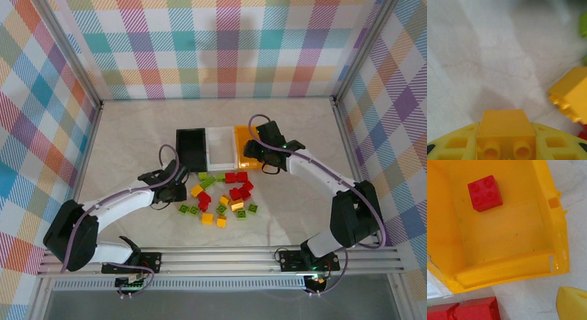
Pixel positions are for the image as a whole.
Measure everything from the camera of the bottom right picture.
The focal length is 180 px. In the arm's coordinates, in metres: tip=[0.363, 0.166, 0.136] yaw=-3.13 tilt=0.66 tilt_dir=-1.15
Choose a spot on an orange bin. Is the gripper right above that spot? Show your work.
Orange bin: pixel (432, 233)
Where the gripper would land: (514, 276)
Error right in the picture: about -0.070 m
Error up in the picture: about 0.042 m
Picture right, in the arm's axes = (cos(yaw), sin(yaw)) = (cos(-3.13), sin(-3.13)) = (-1.000, -0.012)
Picture up, in the arm's axes = (-sin(yaw), cos(yaw)) = (0.012, -1.000)
Move = error right * picture right + error up * picture up = -0.070 * (-1.000, -0.012) + 0.042 * (0.012, -1.000) = (0.071, -0.041) m
New position = tip + move = (0.363, 0.166) + (0.071, -0.041) = (0.434, 0.125) m
Length of the move = sqrt(0.071^2 + (-0.041)^2) = 0.082 m
Lined up (within 0.02 m)? 0.082 >= 0.02, so no
